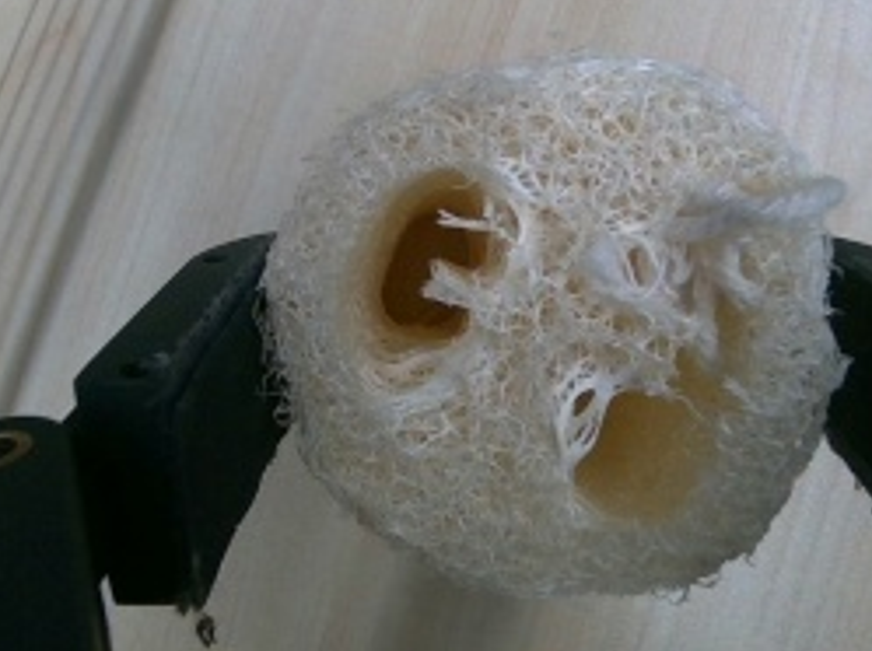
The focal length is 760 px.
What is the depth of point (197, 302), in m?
0.078
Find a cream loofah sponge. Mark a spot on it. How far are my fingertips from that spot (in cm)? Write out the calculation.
Where the fingertips would meet: at (541, 285), depth ≈ 11.4 cm
Cream loofah sponge: at (544, 278), depth ≈ 7.9 cm
Forward = object depth − fingertip depth = 7.9 − 11.4 = -3.5 cm
Right of the fingertips ≈ -0.3 cm
Down from the fingertips ≈ -0.3 cm
Distance = √(forward² + right² + down²) = √((-3.5)² + (-0.3)² + (-0.3)²) = 3.5 cm
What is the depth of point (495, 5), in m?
0.163
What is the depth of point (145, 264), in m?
0.156
